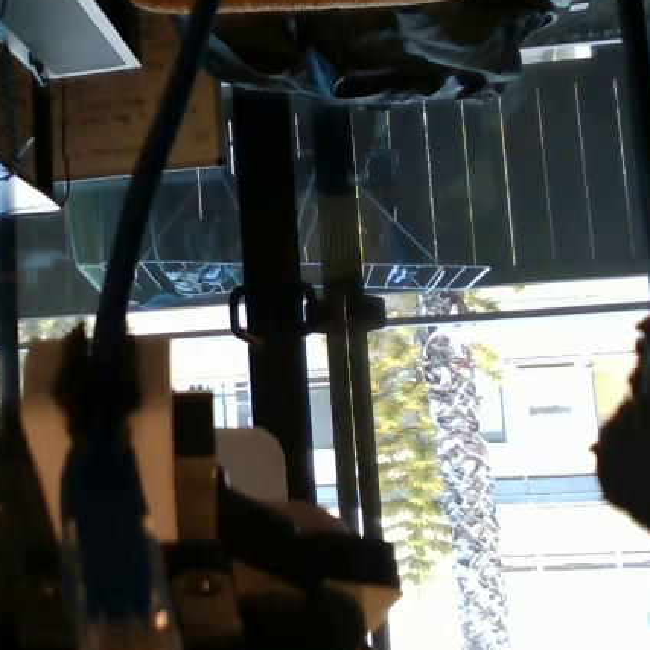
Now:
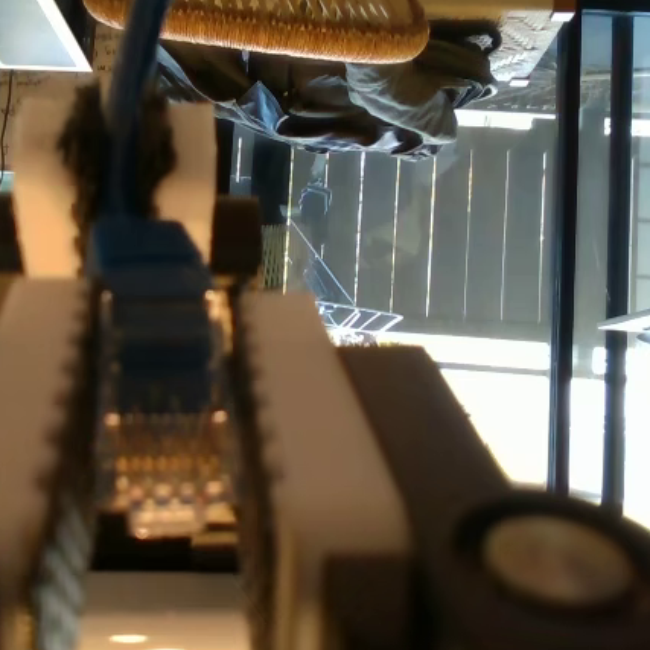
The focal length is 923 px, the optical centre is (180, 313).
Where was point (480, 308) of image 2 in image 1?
[569, 248]
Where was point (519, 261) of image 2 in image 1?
[605, 192]
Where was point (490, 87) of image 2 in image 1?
[550, 14]
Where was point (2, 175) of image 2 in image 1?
[68, 185]
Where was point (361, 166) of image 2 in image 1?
[424, 121]
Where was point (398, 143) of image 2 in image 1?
[461, 88]
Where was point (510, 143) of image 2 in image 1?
[576, 75]
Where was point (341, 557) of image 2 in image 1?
on the gripper
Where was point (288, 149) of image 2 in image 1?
[348, 113]
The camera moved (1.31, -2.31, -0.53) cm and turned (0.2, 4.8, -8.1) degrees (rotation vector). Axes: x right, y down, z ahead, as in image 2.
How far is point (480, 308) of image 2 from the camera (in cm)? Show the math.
In image 1: (569, 248)
Lens distortion: small
Corrected for the turn = (569, 248) rotated by (-0.2, -4.8, 8.1) degrees = (486, 302)
Disparity in x = 486 - 480 = 6 px, too small to triangulate
Depth ~ 282.8 cm
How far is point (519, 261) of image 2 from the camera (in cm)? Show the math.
In image 1: (605, 192)
Lens distortion: small
Corrected for the turn = (605, 192) rotated by (-0.2, -4.8, 8.1) degrees = (527, 253)
Disparity in x = 527 - 519 = 8 px, too small to triangulate
Depth ~ 281.4 cm
